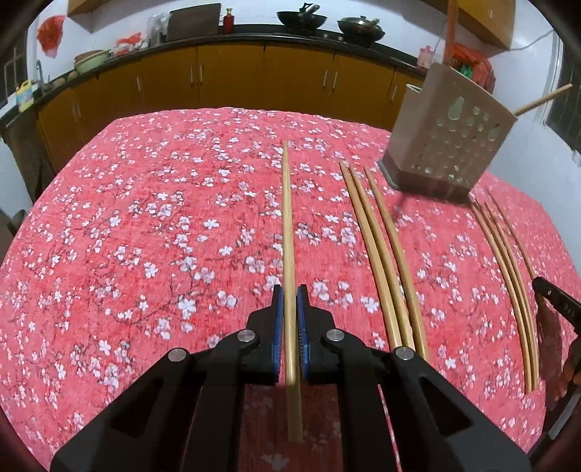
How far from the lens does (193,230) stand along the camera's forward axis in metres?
0.15

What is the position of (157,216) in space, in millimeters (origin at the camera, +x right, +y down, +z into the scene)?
(-106, -15, 157)

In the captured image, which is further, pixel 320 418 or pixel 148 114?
pixel 148 114

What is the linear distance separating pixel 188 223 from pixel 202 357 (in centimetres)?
11.3

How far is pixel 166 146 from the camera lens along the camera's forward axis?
0.734ft

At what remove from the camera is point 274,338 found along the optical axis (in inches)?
3.00

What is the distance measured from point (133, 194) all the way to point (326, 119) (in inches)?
11.26

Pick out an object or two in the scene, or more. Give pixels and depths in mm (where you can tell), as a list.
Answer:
- wooden-handled utensil (543, 98)
- bamboo chopstick (287, 217): 167 mm
- beige perforated utensil holder (446, 134): 161 mm
- red floral tablecloth (145, 236): 143 mm

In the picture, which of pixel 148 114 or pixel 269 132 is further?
pixel 148 114

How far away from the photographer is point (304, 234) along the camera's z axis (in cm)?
16.4

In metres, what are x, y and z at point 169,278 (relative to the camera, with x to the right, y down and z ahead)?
(-0.077, 0.027, 0.127)

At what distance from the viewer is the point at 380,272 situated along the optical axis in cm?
14.7

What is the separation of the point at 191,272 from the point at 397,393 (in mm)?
129

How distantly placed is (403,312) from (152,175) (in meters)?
0.25

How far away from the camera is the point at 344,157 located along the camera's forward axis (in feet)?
0.80

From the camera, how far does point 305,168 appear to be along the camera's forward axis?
0.22m

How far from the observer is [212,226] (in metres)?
0.16
